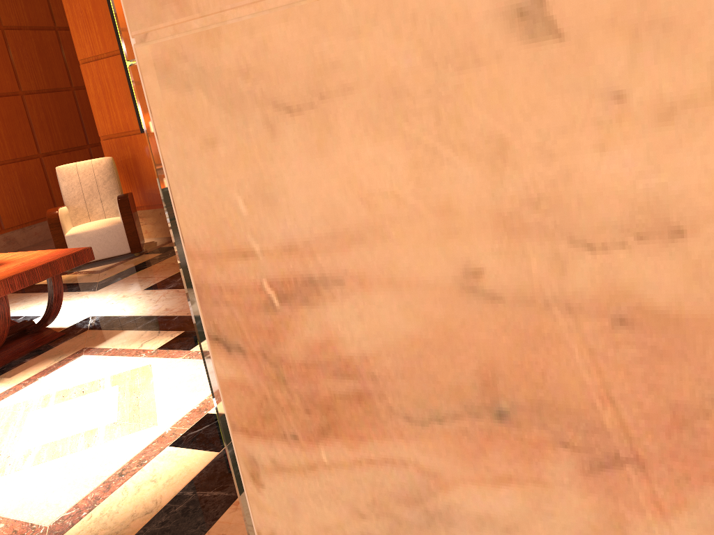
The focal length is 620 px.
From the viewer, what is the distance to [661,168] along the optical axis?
20 centimetres

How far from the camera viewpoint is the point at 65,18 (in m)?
8.47

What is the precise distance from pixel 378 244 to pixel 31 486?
8.08ft

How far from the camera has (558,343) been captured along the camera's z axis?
232 mm

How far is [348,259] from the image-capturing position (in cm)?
26

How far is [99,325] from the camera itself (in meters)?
3.98

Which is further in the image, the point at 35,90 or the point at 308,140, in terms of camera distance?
the point at 35,90

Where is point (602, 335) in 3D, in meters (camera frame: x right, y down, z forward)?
(0.09, 0.03, 0.22)

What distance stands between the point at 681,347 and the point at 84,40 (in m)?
7.10

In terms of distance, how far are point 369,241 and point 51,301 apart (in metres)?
3.94

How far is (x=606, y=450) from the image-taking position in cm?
24

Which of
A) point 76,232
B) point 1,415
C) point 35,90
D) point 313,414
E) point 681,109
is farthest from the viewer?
point 35,90

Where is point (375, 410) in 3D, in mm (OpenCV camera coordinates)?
(8, 75, 277)

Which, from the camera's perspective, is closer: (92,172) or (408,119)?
(408,119)

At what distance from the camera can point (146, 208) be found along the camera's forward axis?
6689 mm

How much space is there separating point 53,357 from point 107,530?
1.93 m

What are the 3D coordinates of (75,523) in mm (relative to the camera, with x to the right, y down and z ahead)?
(-894, 893, 1963)

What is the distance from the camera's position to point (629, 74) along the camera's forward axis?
20 centimetres

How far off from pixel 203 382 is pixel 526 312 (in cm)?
279

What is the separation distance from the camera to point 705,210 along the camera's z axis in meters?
0.20

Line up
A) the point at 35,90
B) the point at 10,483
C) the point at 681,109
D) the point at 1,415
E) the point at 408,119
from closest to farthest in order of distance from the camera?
the point at 681,109 < the point at 408,119 < the point at 10,483 < the point at 1,415 < the point at 35,90

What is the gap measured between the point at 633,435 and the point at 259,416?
0.56ft

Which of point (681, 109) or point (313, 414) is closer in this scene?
point (681, 109)
